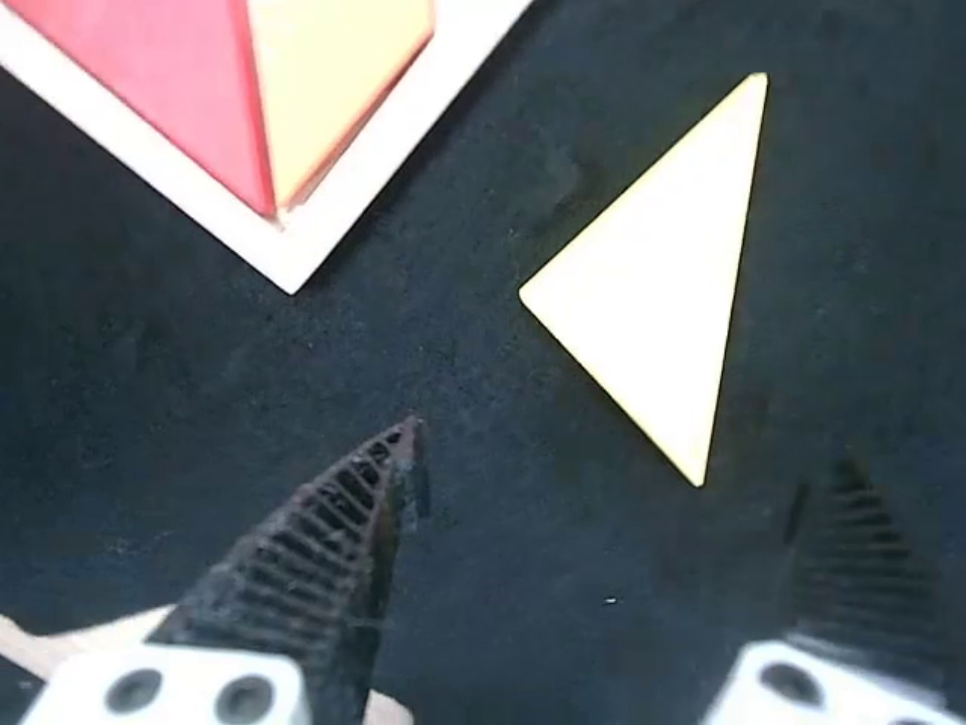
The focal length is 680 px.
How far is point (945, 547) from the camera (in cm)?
19.7
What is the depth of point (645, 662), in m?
0.206
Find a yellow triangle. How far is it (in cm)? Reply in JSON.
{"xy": [636, 295], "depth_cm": 16.8}
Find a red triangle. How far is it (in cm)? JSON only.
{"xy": [175, 59], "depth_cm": 13.8}
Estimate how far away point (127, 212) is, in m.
0.157
